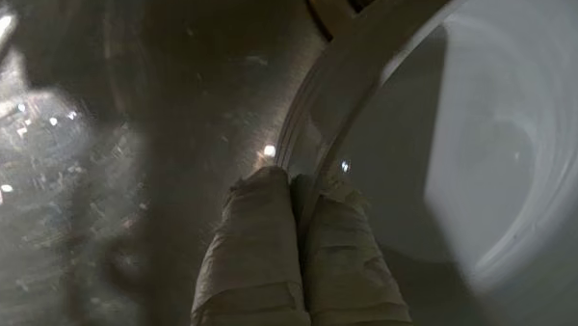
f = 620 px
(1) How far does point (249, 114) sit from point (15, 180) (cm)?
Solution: 10.9 centimeters
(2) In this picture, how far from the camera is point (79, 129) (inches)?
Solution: 10.5 inches
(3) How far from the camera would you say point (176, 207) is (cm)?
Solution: 29.3 centimeters
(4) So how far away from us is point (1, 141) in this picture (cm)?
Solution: 25.3 centimeters
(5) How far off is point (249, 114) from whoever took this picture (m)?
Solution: 0.291 meters
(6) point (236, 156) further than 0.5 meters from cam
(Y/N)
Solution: N
